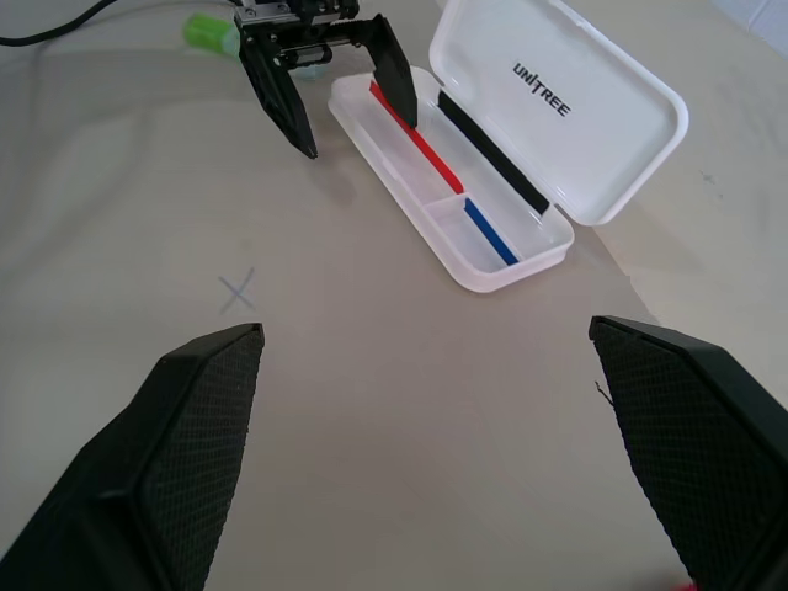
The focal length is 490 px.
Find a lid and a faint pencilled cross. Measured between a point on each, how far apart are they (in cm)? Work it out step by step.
Lid: pixel (584, 120), depth ≈ 28.5 cm
Faint pencilled cross: pixel (237, 289), depth ≈ 24.1 cm
Gap in the image plane ≈ 21.5 cm
Depth gap = 28.5 - 24.1 = 4.4 cm
Straight-line distance = √(gap in the image plane² + depth gap²) = √(21.5² + 4.4²) = 21.9 cm
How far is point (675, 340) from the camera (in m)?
0.078
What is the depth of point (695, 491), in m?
0.069
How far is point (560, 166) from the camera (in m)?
0.307
